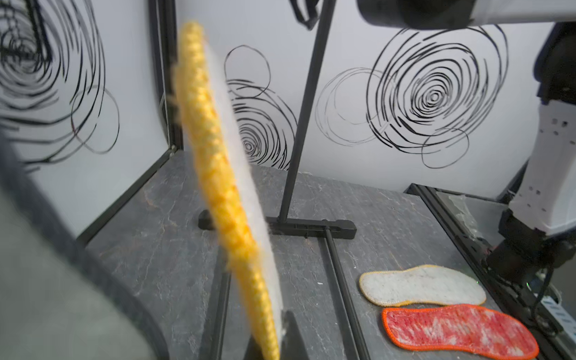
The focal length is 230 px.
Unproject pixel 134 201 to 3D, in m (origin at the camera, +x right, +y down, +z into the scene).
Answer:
(-0.309, 0.040, 0.448)

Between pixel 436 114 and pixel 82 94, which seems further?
pixel 436 114

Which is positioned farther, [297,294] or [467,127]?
[467,127]

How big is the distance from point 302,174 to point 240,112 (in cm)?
24.2

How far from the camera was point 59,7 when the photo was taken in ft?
1.085

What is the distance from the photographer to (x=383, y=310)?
361mm

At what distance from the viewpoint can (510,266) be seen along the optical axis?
1.467ft

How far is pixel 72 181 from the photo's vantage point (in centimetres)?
37.7

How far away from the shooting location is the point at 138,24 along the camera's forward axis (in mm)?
507

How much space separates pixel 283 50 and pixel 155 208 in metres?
0.453

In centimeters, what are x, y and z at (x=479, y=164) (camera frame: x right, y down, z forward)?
(55.1, -4.0, 70.9)

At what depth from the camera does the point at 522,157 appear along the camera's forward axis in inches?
27.36

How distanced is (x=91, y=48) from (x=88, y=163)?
18.9 centimetres

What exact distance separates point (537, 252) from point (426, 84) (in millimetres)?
397

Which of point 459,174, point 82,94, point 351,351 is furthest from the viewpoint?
point 459,174

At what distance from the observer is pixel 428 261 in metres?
0.483

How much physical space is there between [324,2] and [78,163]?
0.456 metres

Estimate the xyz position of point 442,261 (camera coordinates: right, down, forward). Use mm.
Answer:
(314, 157, 489)

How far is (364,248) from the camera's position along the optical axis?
476mm

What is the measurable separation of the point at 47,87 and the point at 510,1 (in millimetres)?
547

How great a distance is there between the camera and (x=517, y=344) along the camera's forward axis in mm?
362

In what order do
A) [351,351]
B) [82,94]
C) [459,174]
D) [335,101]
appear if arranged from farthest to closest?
[459,174] → [335,101] → [82,94] → [351,351]

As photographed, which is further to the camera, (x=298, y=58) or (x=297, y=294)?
(x=298, y=58)
